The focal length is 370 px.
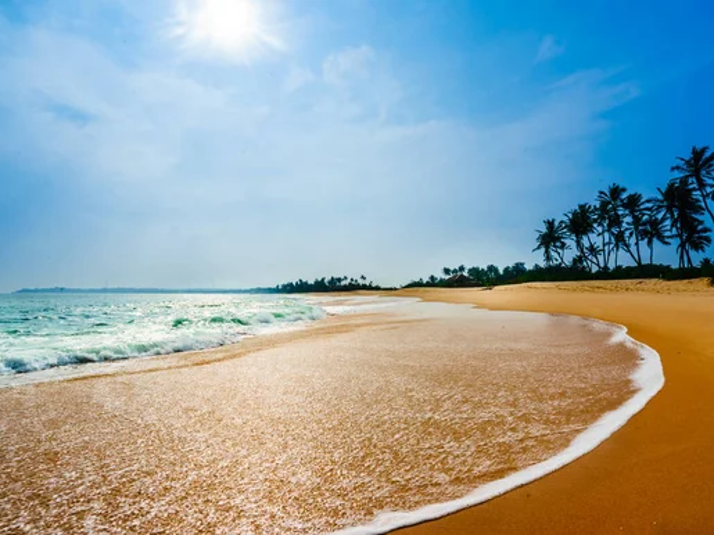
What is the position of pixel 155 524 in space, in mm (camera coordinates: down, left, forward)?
(1250, 976, 1773)

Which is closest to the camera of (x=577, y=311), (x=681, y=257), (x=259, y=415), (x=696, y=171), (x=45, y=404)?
(x=259, y=415)

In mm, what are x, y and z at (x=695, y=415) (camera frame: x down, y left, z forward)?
(1217, -2775, 3031)

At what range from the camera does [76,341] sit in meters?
9.06

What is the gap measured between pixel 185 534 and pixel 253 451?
90 cm

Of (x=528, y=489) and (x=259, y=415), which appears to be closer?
(x=528, y=489)

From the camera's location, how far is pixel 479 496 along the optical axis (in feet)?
6.48

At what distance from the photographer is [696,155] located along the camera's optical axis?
3984 centimetres

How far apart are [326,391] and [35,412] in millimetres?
2945

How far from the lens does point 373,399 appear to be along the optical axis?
3.74 m

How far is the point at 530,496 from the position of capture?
1.98 meters

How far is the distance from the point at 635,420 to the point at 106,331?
13.0 meters

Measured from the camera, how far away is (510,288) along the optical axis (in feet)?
134

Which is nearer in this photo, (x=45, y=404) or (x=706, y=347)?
(x=45, y=404)

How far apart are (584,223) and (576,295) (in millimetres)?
45315

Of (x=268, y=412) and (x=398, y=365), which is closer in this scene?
(x=268, y=412)

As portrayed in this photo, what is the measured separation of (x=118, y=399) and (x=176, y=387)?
621 mm

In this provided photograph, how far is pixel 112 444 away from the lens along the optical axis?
2.81 m

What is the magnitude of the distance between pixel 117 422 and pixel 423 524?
9.66ft

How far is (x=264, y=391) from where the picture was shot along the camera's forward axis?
4.19 metres

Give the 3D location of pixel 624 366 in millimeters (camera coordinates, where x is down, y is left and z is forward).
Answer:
(1313, -3520, 4856)

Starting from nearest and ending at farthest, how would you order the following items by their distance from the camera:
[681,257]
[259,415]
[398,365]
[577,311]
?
[259,415]
[398,365]
[577,311]
[681,257]

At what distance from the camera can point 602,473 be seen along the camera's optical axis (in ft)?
7.14
